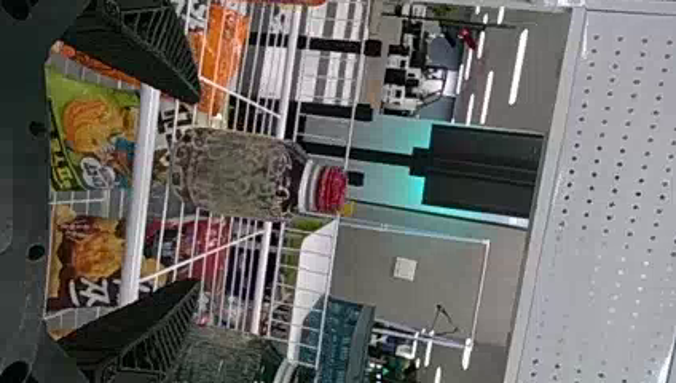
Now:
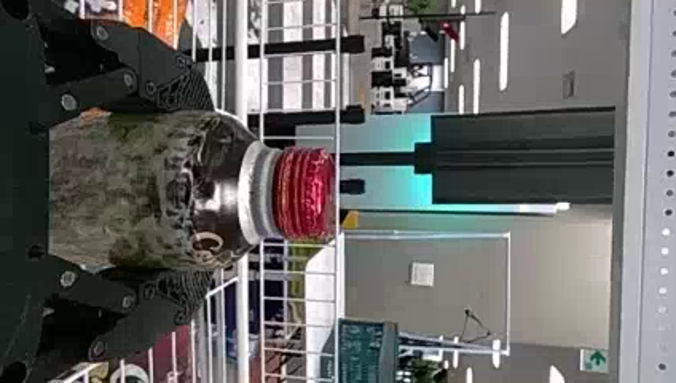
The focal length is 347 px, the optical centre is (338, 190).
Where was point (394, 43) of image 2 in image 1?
[412, 43]
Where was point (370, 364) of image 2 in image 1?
[345, 337]
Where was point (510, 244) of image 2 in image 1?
[488, 252]
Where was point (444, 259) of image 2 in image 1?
[426, 257]
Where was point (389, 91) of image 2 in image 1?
[401, 90]
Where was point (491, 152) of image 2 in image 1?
[480, 165]
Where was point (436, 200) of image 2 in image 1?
[425, 201]
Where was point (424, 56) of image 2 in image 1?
[440, 60]
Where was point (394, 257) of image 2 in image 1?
[381, 249]
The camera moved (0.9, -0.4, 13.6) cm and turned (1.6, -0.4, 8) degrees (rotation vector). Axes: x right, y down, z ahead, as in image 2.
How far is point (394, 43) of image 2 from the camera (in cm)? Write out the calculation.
Match in image 1: (412, 43)
Lens distortion: small
Corrected for the turn = (412, 43) rotated by (-1.6, 0.4, -8) degrees = (393, 45)
Disparity in y = 45 - 43 = 2 px, too small to triangulate
Depth: about 930.0 cm
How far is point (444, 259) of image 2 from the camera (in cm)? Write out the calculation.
Match in image 1: (426, 257)
Lens distortion: small
Corrected for the turn = (426, 257) rotated by (-1.6, 0.4, -8) degrees = (438, 254)
Disparity in x = 438 - 444 = -6 px, too small to triangulate
Depth: about 194.1 cm
